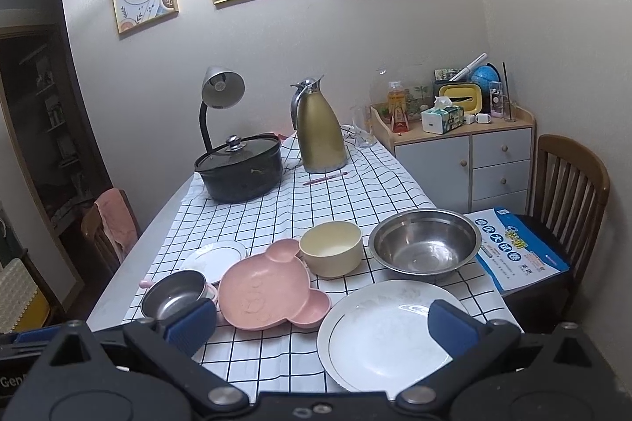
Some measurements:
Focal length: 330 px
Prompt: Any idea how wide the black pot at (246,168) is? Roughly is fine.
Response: That'd be about 24 cm.

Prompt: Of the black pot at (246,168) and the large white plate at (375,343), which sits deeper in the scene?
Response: Probably the black pot.

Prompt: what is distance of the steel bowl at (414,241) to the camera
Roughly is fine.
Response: It's 59 cm away.

